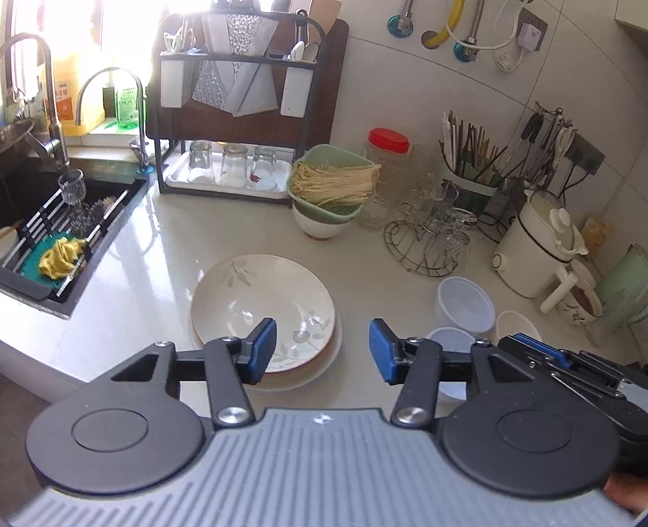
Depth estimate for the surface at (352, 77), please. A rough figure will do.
58 centimetres
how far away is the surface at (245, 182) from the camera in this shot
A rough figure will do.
63 centimetres
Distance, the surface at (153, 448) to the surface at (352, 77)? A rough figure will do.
69 centimetres
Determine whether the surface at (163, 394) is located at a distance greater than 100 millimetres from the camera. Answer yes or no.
No
